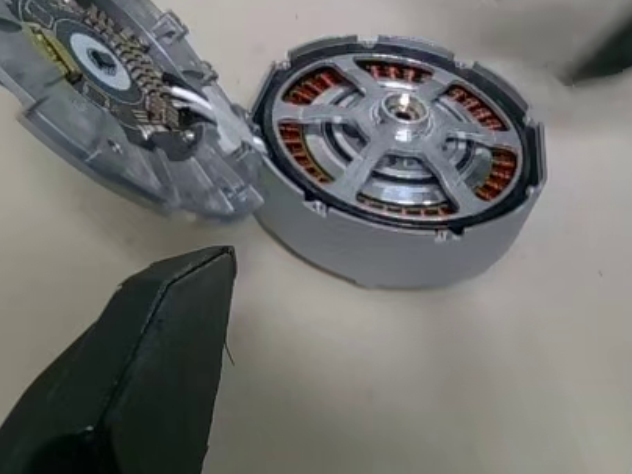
### Which is nearest the camera out of the lid seen at (46, 46) and the spoked rotor seen at (399, 124)?
the lid

### The round motor housing seen at (388, 257) is how far from the camera?
roughly 0.146 m

### Does the camera see the spot at (94, 154) at a greater distance than the spot at (258, 127)?
no

